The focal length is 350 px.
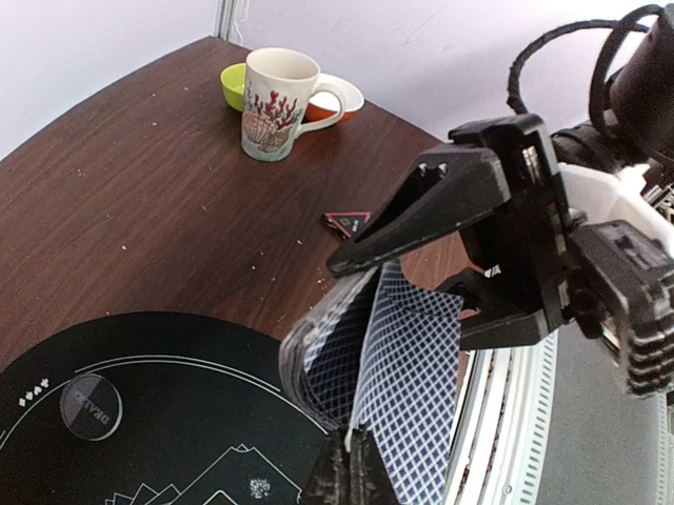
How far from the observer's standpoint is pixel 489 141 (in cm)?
13.4

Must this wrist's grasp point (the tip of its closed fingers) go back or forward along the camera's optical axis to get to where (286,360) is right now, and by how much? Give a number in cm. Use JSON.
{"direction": "forward", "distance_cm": 1.9}

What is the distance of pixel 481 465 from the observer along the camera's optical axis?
33.0 cm

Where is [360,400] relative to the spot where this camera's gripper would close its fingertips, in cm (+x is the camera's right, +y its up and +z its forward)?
(0.3, 1.1, 0.9)

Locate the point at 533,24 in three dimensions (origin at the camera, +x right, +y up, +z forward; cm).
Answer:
(32.9, 42.2, 47.0)

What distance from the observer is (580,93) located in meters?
0.512

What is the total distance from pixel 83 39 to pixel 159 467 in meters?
0.592

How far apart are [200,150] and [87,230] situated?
0.627ft

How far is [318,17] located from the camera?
0.615 meters

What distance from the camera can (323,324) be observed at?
0.112 metres

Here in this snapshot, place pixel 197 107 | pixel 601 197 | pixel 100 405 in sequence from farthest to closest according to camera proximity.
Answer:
1. pixel 197 107
2. pixel 100 405
3. pixel 601 197

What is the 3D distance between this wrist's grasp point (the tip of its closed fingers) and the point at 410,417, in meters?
0.024

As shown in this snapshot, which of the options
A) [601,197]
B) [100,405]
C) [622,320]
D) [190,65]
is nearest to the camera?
[622,320]

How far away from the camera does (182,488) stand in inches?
9.34

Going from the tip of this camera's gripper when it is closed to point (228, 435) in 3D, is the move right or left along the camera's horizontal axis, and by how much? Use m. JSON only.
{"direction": "left", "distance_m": 0.107}

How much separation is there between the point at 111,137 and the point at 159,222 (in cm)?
18.8

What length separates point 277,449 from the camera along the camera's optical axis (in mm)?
284

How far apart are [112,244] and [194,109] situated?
273 mm

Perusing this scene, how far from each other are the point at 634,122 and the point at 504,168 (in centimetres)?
7.2

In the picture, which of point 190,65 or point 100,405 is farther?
point 190,65

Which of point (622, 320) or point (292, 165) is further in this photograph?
point (292, 165)

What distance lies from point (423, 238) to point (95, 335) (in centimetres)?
32.0

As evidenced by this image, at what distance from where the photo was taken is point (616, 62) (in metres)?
0.437

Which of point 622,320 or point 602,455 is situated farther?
point 602,455

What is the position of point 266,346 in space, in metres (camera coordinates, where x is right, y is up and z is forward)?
(-0.079, -0.082, 0.335)

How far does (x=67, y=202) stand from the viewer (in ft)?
1.115

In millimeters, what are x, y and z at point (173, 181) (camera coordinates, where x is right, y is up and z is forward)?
(-222, 104, 407)
